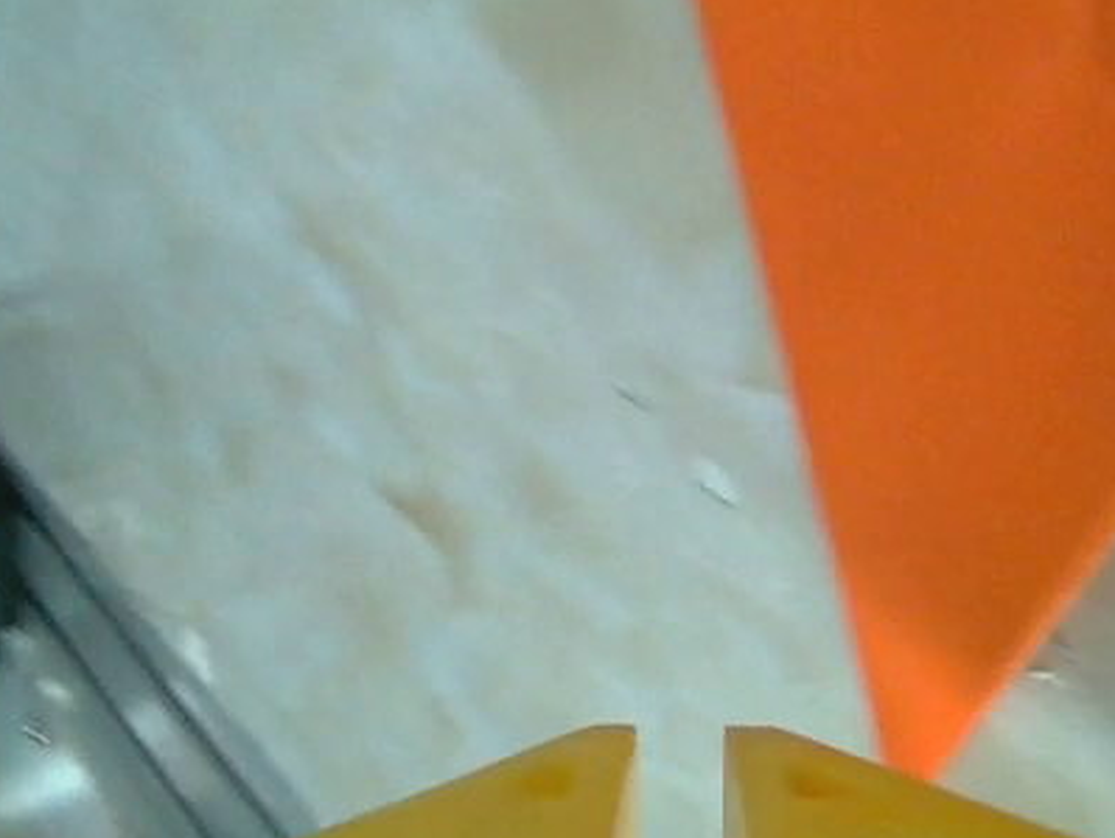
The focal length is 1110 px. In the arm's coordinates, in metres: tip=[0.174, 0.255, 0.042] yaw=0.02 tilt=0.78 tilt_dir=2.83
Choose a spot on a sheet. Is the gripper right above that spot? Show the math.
Sheet: at (1068, 102)
Where the gripper would land: (895, 648)
Error right in the image: about 0.015 m
Error up in the image: about 0.057 m
Image right, in the arm's axes = (cos(yaw), sin(yaw)) = (cos(0.02), sin(0.02)) = (1.000, 0.020)
Image up, in the arm's axes = (-sin(yaw), cos(yaw)) = (-0.020, 1.000)
Move = error right * image right + error up * image up = 0.015 * (1.000, 0.020) + 0.057 * (-0.020, 1.000) = (0.014, 0.057) m
New position = tip + move = (0.174, 0.255) + (0.014, 0.057) = (0.188, 0.312) m
Length of the move = sqrt(0.014^2 + 0.057^2) = 0.059 m
Lined up (within 0.02 m)? 0.059 >= 0.02, so no
